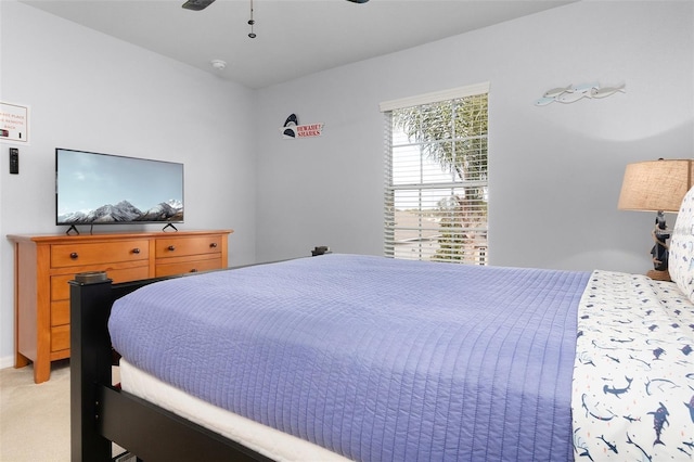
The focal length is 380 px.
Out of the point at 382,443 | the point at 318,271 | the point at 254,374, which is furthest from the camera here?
the point at 318,271

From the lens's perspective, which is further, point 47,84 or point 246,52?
point 246,52

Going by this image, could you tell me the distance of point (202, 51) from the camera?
3551 millimetres

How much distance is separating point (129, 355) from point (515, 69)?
3.13 m

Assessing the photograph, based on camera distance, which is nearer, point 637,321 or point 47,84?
point 637,321

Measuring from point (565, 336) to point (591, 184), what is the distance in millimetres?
2370

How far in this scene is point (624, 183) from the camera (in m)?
2.19

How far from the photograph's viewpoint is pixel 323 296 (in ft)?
3.86

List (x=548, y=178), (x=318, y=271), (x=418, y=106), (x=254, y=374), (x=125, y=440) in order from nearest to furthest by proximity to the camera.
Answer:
(x=254, y=374) → (x=125, y=440) → (x=318, y=271) → (x=548, y=178) → (x=418, y=106)

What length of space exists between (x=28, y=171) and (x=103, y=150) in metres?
0.57

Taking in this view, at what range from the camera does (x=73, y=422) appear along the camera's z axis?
130cm

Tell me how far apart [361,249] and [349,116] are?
4.39 ft

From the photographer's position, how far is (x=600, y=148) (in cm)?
268

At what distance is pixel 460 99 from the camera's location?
329cm

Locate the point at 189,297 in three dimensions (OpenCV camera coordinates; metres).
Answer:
(-0.50, 0.21, 1.22)

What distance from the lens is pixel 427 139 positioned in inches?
137

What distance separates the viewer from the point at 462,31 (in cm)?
318

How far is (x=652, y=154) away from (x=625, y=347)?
8.01ft

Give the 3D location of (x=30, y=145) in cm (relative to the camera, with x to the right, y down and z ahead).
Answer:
(-230, -62, 279)

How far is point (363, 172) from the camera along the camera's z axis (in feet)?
12.4

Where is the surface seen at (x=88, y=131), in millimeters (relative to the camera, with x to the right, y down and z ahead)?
(-2103, -807, 3125)

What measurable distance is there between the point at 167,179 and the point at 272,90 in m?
1.72

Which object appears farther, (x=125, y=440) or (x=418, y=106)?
(x=418, y=106)
